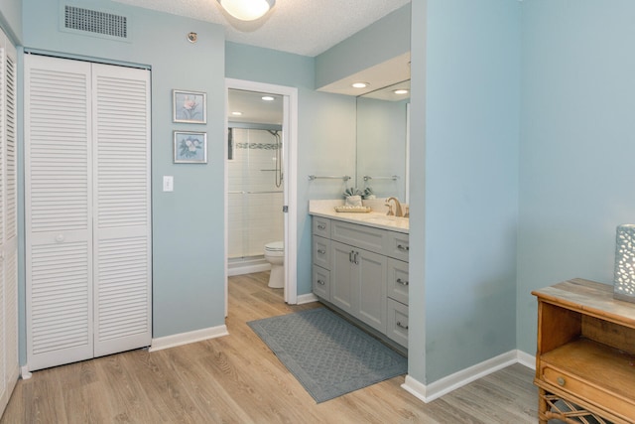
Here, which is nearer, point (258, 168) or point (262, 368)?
point (262, 368)

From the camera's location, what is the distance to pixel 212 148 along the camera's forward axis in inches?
115

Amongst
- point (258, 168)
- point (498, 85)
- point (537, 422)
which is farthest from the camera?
point (258, 168)

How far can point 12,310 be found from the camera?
221 cm

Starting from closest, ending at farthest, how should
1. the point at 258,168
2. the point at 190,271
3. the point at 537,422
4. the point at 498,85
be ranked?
the point at 537,422 < the point at 498,85 < the point at 190,271 < the point at 258,168

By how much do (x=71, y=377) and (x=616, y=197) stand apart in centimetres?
328

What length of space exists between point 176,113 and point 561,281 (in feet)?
9.01

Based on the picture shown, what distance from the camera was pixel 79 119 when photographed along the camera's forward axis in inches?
97.6

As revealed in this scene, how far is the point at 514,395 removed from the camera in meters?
2.18

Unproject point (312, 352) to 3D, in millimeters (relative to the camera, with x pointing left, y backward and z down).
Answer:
(38, -2730, 986)

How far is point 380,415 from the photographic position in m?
2.00

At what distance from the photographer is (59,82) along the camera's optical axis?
2416mm

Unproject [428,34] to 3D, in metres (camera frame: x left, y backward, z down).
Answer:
(-0.59, -2.07, -0.95)

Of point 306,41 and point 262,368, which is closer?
point 262,368

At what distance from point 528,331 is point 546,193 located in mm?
907

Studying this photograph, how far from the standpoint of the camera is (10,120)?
7.09 ft

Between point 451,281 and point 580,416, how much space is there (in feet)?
2.72

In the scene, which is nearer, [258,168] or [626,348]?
[626,348]

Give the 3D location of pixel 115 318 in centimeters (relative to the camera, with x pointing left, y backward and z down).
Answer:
(139, -266, 73)

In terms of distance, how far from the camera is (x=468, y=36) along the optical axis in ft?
7.38

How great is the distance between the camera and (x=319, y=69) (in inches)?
143

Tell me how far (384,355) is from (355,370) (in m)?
0.31

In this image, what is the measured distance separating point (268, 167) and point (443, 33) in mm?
3688
